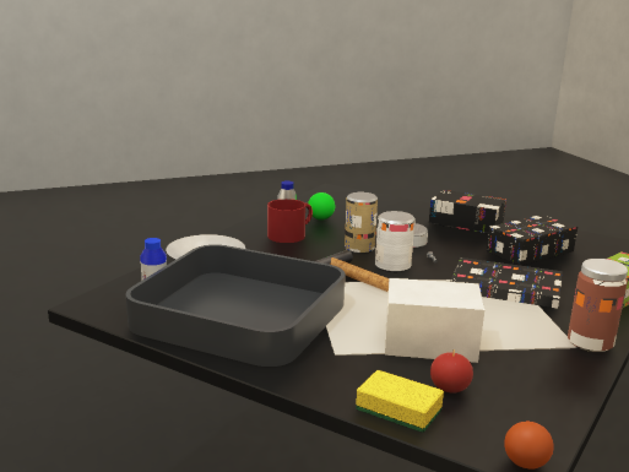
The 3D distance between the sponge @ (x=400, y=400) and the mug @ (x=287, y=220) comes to 71 centimetres.
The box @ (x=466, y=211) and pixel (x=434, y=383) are 75 centimetres apart.
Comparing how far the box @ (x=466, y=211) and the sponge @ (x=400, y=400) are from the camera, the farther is the box.
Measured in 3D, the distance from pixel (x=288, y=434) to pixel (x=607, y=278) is 107 centimetres.
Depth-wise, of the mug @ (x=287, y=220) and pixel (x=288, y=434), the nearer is the mug @ (x=287, y=220).
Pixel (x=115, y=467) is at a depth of 185 centimetres.
